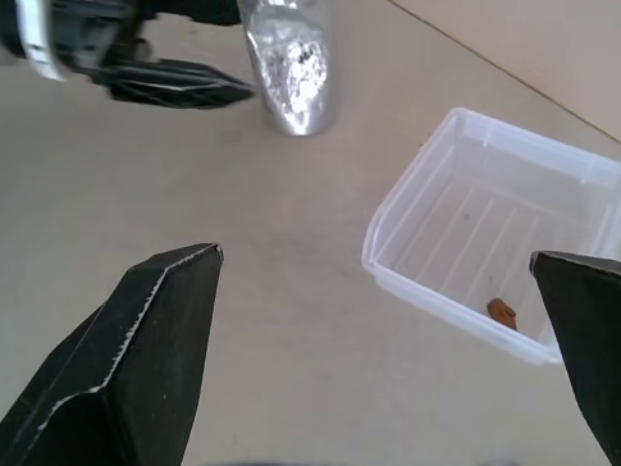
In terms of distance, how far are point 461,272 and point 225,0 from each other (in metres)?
0.21

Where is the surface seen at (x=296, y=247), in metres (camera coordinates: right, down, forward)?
(-0.007, 0.008, 0.289)

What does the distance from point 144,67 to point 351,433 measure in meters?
0.20

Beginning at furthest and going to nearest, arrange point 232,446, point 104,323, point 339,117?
point 339,117
point 232,446
point 104,323

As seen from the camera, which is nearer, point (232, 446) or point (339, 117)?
point (232, 446)

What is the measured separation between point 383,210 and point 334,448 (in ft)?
0.37

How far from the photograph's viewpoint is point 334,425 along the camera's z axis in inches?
9.07

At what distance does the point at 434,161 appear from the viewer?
11.33 inches

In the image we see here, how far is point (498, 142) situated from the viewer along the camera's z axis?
28.9 cm

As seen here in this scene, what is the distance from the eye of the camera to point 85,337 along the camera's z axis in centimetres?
6.7

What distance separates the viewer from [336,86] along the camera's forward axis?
1.163ft

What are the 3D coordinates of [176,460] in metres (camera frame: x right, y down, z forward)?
(-0.020, 0.034, 0.078)

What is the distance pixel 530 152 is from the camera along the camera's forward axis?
28.2cm

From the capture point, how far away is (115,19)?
24.4cm

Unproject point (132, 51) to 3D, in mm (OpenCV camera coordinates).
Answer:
(-91, -93, 260)

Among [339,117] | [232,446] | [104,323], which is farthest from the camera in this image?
[339,117]

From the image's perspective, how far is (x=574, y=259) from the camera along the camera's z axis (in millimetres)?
89

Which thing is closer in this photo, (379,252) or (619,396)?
(619,396)

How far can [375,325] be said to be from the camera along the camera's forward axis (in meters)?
0.26

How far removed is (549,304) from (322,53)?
0.26 metres

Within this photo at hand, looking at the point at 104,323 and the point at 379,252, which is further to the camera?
the point at 379,252

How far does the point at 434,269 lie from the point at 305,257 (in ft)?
0.23

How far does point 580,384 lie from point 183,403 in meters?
0.07
